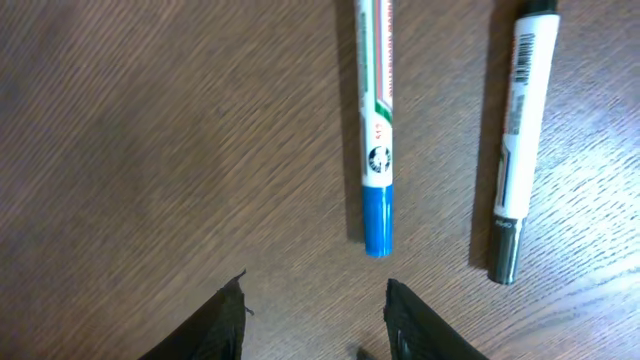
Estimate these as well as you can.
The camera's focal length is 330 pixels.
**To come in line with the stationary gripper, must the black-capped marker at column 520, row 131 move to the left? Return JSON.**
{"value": true}

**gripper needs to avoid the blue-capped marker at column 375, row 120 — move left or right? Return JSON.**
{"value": "left"}

